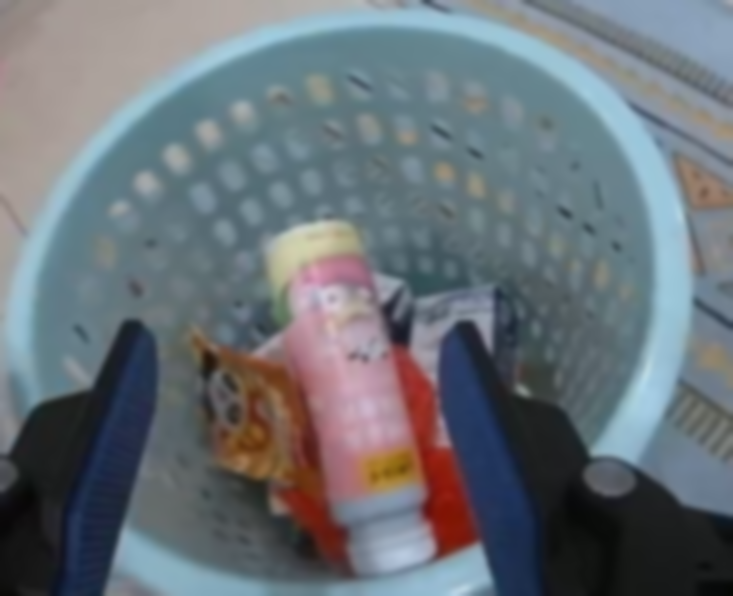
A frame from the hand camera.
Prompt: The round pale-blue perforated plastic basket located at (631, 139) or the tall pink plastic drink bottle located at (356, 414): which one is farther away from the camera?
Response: The tall pink plastic drink bottle.

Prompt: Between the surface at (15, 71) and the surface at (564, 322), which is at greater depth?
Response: The surface at (15, 71).

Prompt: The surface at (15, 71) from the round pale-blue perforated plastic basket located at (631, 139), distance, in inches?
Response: 60.5 inches.

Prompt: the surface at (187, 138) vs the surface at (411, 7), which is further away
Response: The surface at (411, 7).

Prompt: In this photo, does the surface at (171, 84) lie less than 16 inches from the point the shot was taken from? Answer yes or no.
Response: Yes.

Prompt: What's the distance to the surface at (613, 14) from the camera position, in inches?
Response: 24.6 inches.

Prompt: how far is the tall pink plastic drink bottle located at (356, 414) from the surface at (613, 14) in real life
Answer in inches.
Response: 20.1 inches.

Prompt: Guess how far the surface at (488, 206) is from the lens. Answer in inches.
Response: 14.8 inches.

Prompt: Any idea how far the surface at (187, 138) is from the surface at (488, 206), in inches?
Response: 6.4 inches.

